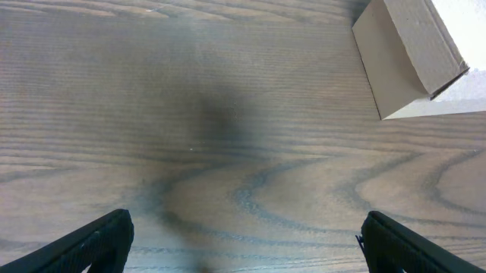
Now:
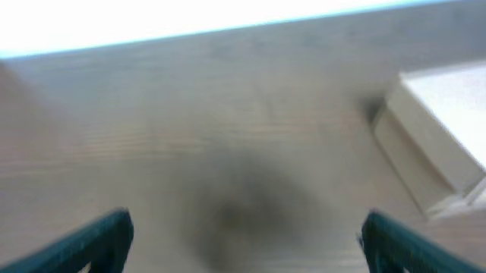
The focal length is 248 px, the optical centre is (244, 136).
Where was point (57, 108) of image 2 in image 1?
out of view
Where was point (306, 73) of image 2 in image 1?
out of view
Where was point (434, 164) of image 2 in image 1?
[412, 65]
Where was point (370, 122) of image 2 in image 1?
[354, 22]
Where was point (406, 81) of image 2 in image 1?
out of view
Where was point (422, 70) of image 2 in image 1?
out of view
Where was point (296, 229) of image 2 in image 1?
[254, 120]
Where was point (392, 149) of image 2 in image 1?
[370, 51]
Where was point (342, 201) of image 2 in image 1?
[307, 98]
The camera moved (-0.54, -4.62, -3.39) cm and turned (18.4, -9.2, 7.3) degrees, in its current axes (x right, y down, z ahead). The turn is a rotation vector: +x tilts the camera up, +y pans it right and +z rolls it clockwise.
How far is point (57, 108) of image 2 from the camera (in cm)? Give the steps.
In image 1: out of view, so can't triangulate
Depth ≈ 46.4 cm
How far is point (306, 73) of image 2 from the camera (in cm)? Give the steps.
In image 1: out of view, so can't triangulate
Depth ≈ 46.1 cm
